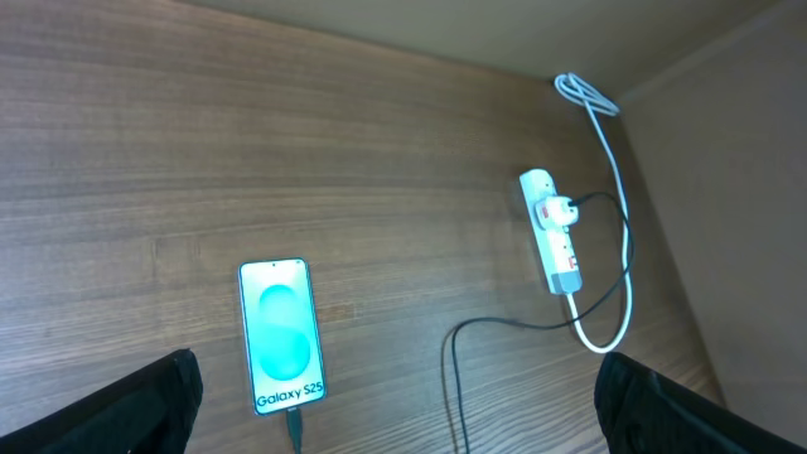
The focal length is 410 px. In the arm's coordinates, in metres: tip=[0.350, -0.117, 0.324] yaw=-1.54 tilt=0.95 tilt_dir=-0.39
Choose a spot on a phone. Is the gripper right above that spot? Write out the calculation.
Phone: at (281, 334)
Where the gripper would land: (216, 386)
Gap right in the image ≈ 0.052 m
Gap up in the image ≈ 0.048 m
Image right, in the arm's axes = (cos(yaw), sin(yaw)) = (cos(-1.54), sin(-1.54)) = (0.031, -1.000)
Image up, in the arm's axes = (-sin(yaw), cos(yaw)) = (1.000, 0.031)
Move = gap right × image right + gap up × image up = 0.052 × (0.031, -1.000) + 0.048 × (1.000, 0.031) = (0.050, -0.051) m
New position = tip + move = (0.350, -0.117) + (0.050, -0.051) = (0.400, -0.168) m
Distance to move = √(0.050² + (-0.051)²) = 0.071 m
Lined up (within 0.02 m)? 0.071 ≥ 0.02, so no
